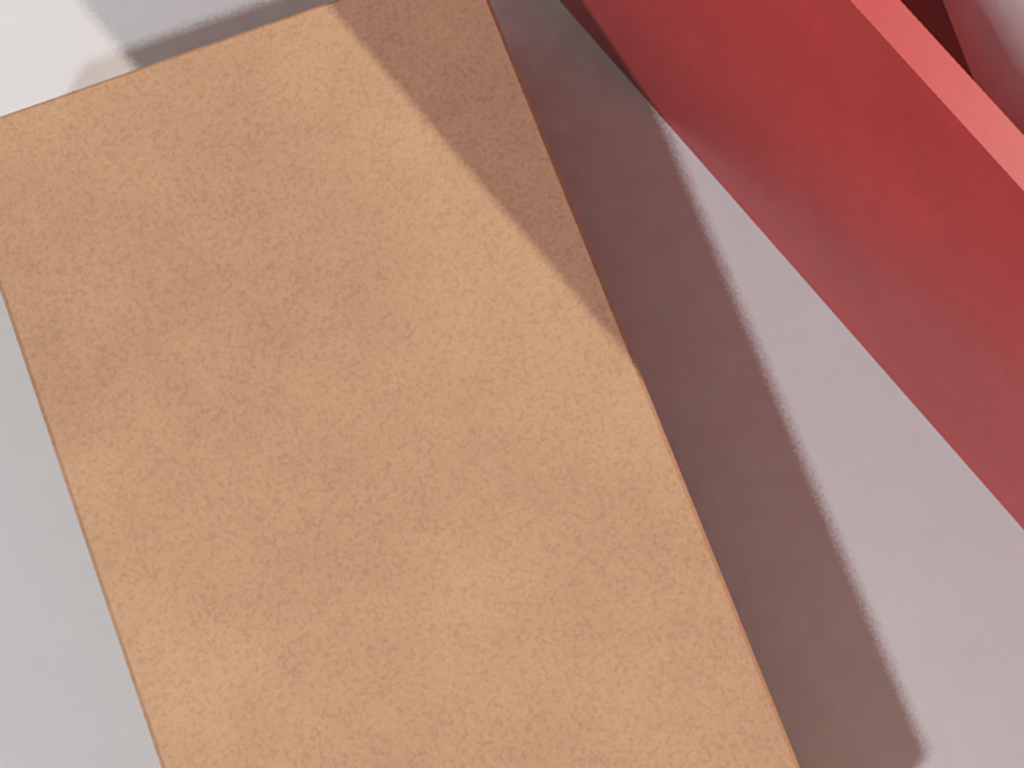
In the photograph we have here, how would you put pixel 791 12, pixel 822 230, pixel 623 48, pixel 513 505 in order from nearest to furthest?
pixel 791 12, pixel 513 505, pixel 822 230, pixel 623 48

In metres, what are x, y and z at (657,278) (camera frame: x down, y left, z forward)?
(-0.022, -0.030, 0.481)

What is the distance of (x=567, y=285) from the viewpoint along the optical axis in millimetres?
432

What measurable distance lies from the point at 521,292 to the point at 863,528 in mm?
90

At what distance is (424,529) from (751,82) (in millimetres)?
101

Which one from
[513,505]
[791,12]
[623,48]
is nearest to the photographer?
[791,12]

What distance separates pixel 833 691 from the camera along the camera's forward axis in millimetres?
460

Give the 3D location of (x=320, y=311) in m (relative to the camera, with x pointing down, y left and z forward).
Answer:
(-0.013, 0.035, 0.431)

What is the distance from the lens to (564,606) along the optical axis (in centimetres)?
41.8

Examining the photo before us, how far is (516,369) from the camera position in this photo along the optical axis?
1.405ft

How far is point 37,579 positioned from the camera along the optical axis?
1.526ft

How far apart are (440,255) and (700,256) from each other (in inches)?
2.81

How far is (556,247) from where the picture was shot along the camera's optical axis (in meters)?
0.43

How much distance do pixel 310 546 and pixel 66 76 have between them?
0.13m

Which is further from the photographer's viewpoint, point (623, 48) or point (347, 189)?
point (623, 48)

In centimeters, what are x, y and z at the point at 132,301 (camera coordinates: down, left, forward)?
(-1.5, 7.0, 43.1)

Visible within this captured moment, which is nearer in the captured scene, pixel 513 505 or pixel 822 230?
pixel 513 505

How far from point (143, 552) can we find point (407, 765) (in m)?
0.06

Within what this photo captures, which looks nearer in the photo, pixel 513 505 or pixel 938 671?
pixel 513 505

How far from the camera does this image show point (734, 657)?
41.5cm

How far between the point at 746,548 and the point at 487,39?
0.11m

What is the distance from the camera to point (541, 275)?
0.43m

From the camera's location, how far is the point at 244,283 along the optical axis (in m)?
0.43
